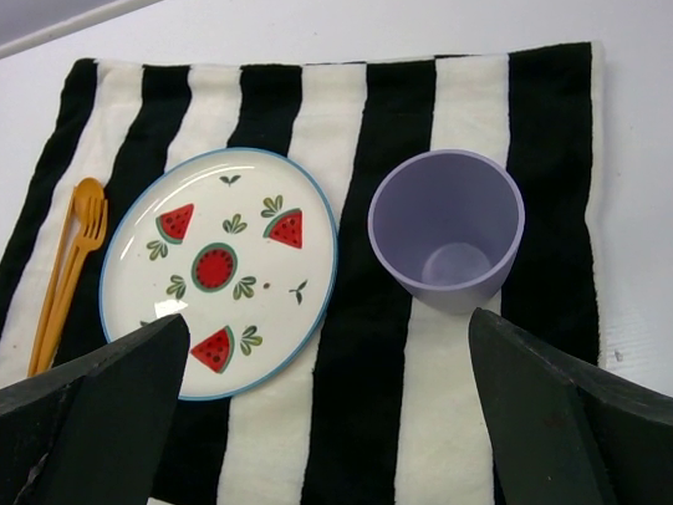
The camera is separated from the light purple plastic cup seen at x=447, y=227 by 32.5 cm.
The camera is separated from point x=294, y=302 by 36.0 cm.
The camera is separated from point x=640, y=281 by 30.5 cm.
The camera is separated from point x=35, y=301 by 43.6 cm.
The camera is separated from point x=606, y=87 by 35.7 cm.
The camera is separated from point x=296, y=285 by 36.5 cm.
